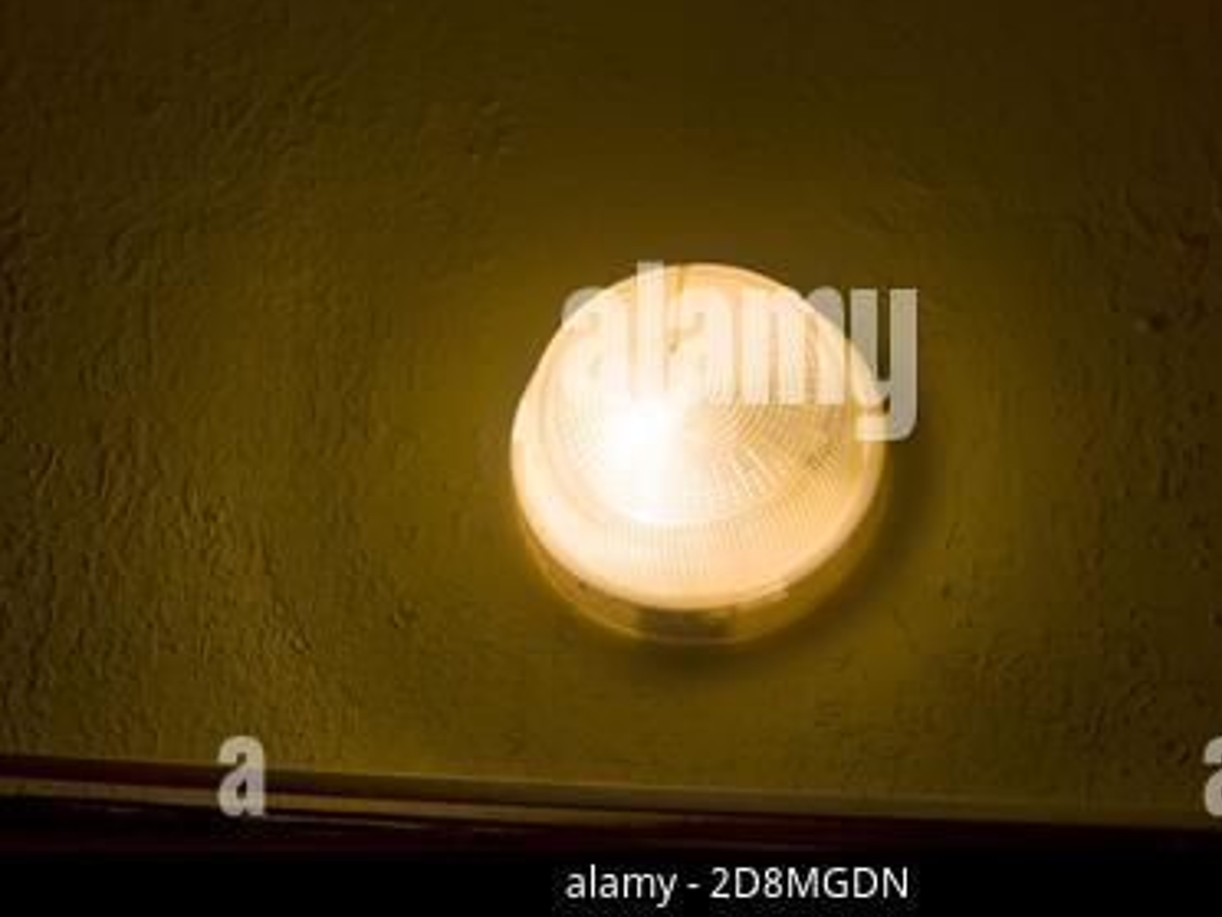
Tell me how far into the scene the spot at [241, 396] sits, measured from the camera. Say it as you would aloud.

One hundred ninety-eight centimetres.

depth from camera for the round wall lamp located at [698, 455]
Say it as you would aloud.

One hundred eighty-four centimetres.

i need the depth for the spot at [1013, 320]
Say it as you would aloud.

One hundred ninety-five centimetres.

